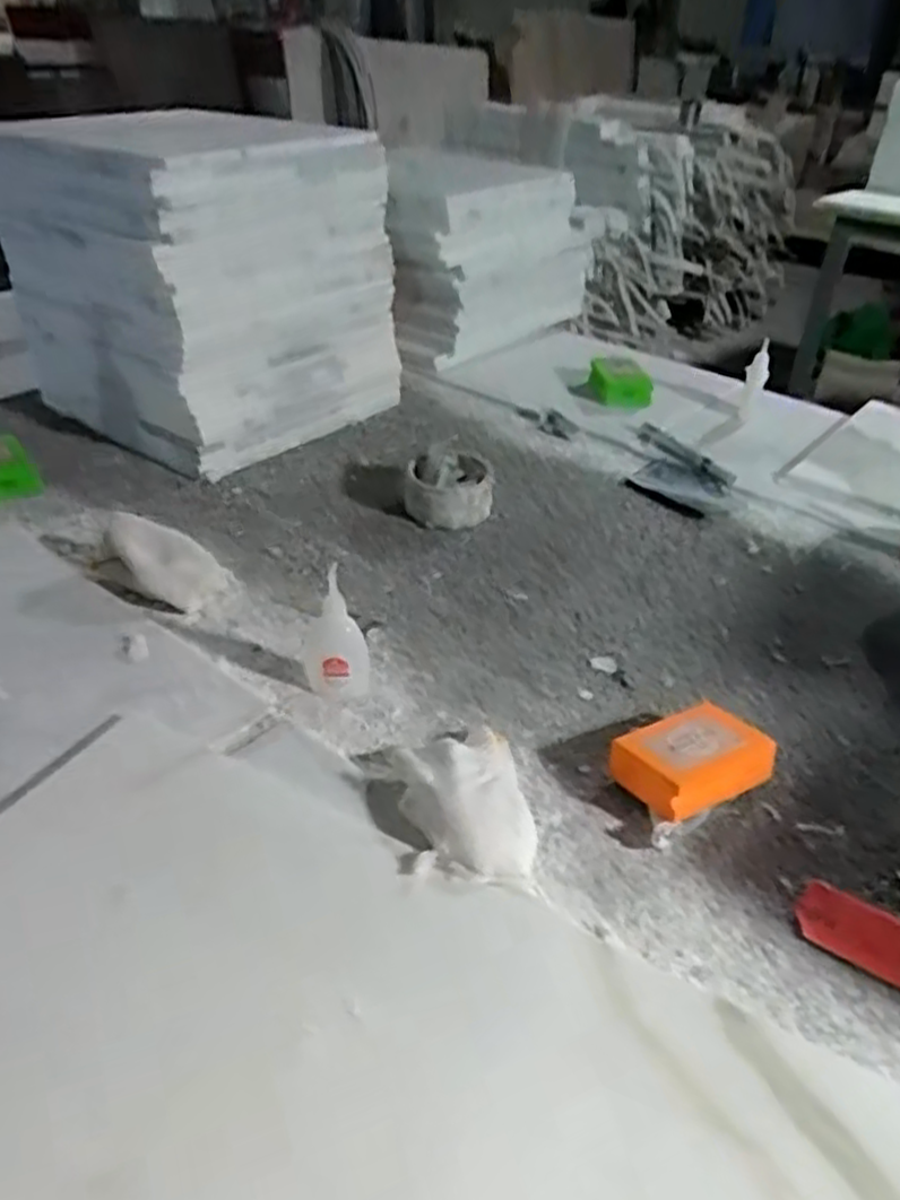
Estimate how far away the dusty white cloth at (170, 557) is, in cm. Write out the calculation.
Edges: (106, 530), (229, 591)
Actual size ≈ 11.6 cm
Apparent size = √((229 - 106)² + (591 - 530)²) = 137 px
Focal length ≈ 850 px
Distance from the camera = focal length · actual size / apparent size = 850 · 11.6 / 137 = 72.0 cm
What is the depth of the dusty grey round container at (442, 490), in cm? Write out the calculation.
Edges: (451, 437), (451, 530)
Actual size ≈ 9.1 cm
Apparent size = 530 - 437 = 93 px
Distance from the camera = focal length · actual size / apparent size = 850 · 9.1 / 93 = 83.2 cm
